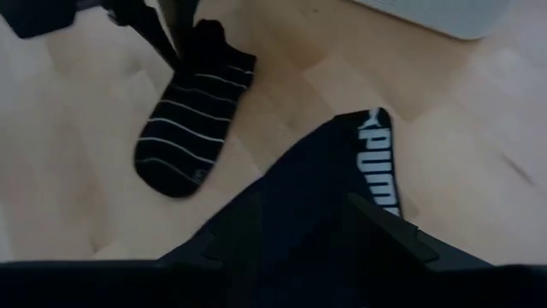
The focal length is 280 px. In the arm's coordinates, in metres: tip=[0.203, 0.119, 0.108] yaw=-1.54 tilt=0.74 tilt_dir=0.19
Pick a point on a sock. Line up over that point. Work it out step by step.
Sock: pixel (181, 140)
Where the gripper would land: (309, 230)
Error right in the image ≈ -0.112 m
Error up in the image ≈ 0.079 m
Image right, in the arm's axes = (cos(yaw), sin(yaw)) = (cos(-1.54), sin(-1.54)) = (0.031, -1.000)
Image up, in the arm's axes = (-sin(yaw), cos(yaw)) = (1.000, 0.031)
Move = error right · image right + error up · image up = -0.112 · (0.031, -1.000) + 0.079 · (1.000, 0.031) = (0.076, 0.114) m
Goal = tip + move = (0.203, 0.119) + (0.076, 0.114) = (0.279, 0.233) m
Distance to move = √(0.076² + 0.114²) = 0.137 m
Lined up to begin with (within 0.02 m)? 0.137 ≥ 0.02, so no
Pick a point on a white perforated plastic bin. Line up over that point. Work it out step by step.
White perforated plastic bin: pixel (464, 18)
Where the gripper would land: (309, 230)
Error right in the image ≈ 0.155 m
Error up in the image ≈ 0.193 m
Image right, in the arm's axes = (cos(yaw), sin(yaw)) = (cos(-1.54), sin(-1.54)) = (0.031, -1.000)
Image up, in the arm's axes = (-sin(yaw), cos(yaw)) = (1.000, 0.031)
Move = error right · image right + error up · image up = 0.155 · (0.031, -1.000) + 0.193 · (1.000, 0.031) = (0.198, -0.149) m
Goal = tip + move = (0.203, 0.119) + (0.198, -0.149) = (0.401, -0.030) m
Distance to move = √(0.198² + (-0.149)²) = 0.248 m
Lined up to begin with (within 0.02 m)? 0.248 ≥ 0.02, so no
